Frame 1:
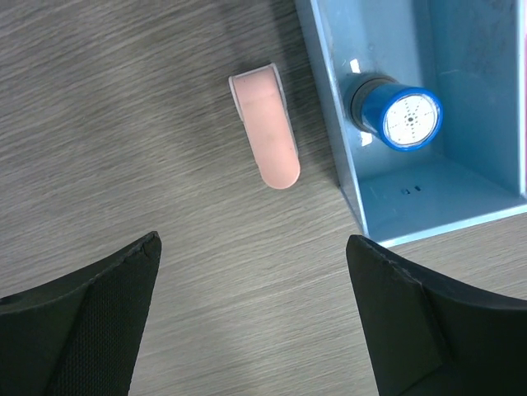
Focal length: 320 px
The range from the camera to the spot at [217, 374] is 11.3in.
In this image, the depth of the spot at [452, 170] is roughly 7.6in.
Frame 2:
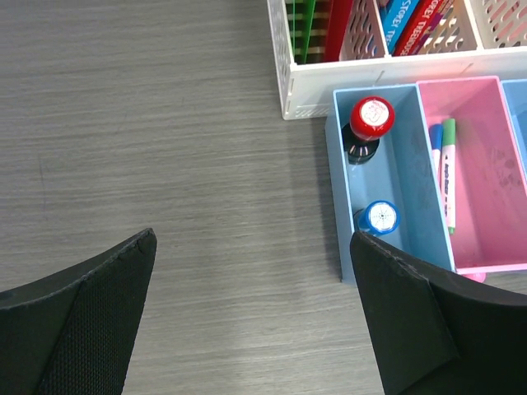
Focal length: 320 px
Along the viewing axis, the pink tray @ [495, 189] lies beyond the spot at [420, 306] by 7.9in.
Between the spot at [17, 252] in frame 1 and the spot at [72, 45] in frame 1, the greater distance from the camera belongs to the spot at [17, 252] in frame 1.
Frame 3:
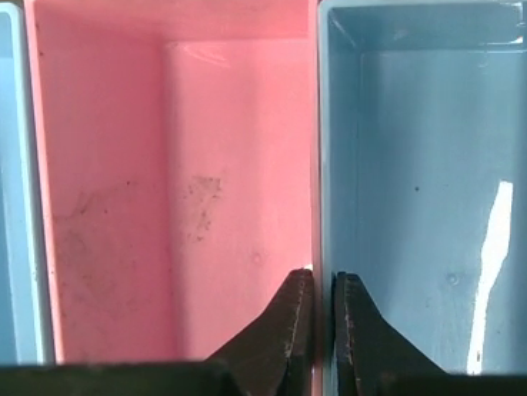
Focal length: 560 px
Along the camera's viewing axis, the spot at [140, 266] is 7.7in out.
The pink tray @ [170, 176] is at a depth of 8.3in.
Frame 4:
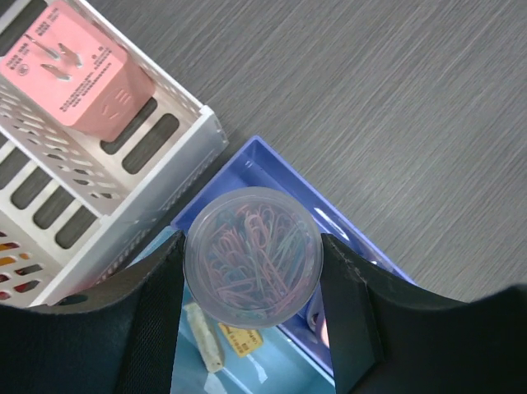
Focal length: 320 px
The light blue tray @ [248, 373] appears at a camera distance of 10.1in.
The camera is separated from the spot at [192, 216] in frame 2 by 12.8in.
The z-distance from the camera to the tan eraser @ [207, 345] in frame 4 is 9.2in.
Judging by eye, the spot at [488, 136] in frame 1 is 6.3in from the camera.
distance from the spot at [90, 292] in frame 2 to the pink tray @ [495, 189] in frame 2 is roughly 12.9in
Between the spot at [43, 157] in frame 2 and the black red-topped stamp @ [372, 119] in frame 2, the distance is 13.0in.
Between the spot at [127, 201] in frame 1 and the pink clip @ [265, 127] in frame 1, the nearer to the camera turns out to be the pink clip @ [265, 127] in frame 1.
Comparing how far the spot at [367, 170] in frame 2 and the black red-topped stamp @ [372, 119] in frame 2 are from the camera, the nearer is the black red-topped stamp @ [372, 119] in frame 2.
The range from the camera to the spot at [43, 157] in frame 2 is 13.3in.
